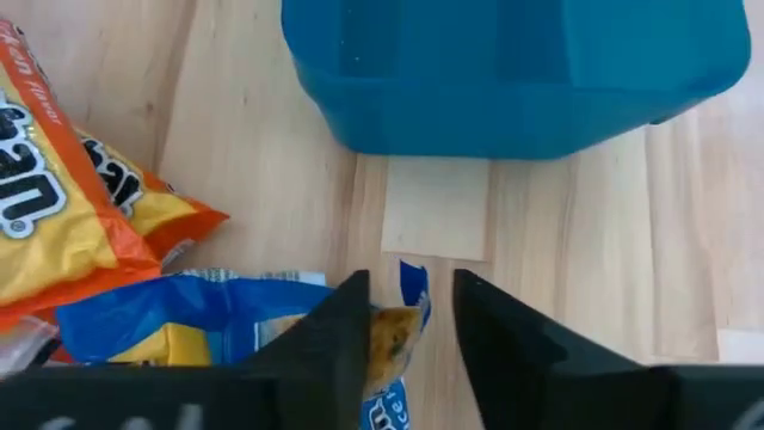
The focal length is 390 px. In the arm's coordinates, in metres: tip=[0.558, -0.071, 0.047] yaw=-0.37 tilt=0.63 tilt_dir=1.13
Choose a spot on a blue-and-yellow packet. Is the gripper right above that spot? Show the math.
Blue-and-yellow packet: at (227, 317)
Going straight down, the gripper lands at: (399, 295)
Error right in the picture ≈ -0.054 m
Error up in the picture ≈ -0.009 m
Picture right, in the arm's axes = (cos(yaw), sin(yaw)) = (cos(-0.37), sin(-0.37)) = (0.932, -0.362)
Picture up, in the arm's axes = (-sin(yaw), cos(yaw)) = (0.362, 0.932)
Move = error right × picture right + error up × picture up = -0.054 × (0.932, -0.362) + (-0.009) × (0.362, 0.932) = (-0.054, 0.011) m
Target = tip + move = (0.558, -0.071) + (-0.054, 0.011) = (0.504, -0.060) m
Distance to move = √((-0.054)² + 0.011²) = 0.055 m
Lined up (within 0.02 m)? 0.055 ≥ 0.02, so no
